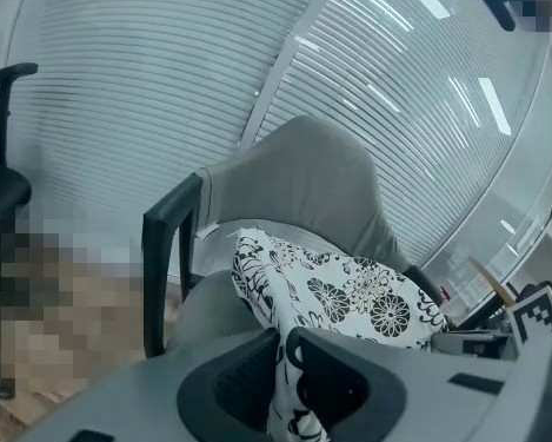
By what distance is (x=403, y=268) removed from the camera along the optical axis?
345mm

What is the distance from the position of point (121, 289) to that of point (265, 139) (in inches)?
28.33

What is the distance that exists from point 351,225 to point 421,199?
1.508 feet

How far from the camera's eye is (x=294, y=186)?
359 mm

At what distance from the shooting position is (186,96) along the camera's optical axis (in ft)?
1.288

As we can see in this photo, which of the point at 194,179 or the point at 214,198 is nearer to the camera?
the point at 194,179

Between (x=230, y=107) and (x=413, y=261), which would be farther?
(x=413, y=261)

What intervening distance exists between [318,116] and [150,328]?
566 millimetres

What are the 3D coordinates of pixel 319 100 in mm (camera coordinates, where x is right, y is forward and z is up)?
(115, 436, 330)

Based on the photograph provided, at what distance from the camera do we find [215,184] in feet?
0.753

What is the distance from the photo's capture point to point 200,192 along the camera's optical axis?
0.206 meters

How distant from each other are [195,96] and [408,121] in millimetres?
636

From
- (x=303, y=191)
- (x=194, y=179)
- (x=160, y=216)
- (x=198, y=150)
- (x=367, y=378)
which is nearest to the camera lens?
(x=367, y=378)

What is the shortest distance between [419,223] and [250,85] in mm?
814

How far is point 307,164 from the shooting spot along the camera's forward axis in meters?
0.351

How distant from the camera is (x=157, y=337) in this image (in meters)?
0.156

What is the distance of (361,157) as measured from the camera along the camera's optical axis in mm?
379

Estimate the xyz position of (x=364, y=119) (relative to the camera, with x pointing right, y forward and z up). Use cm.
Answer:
(25.7, 46.5, 30.6)

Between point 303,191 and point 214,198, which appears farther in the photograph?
point 303,191

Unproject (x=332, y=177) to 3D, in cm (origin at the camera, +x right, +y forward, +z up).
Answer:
(12.2, 37.5, 9.6)

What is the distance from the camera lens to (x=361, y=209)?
407 millimetres

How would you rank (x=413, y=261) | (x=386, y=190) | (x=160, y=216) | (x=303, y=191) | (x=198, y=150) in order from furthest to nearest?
(x=413, y=261)
(x=386, y=190)
(x=198, y=150)
(x=303, y=191)
(x=160, y=216)

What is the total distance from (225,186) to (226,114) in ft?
0.972
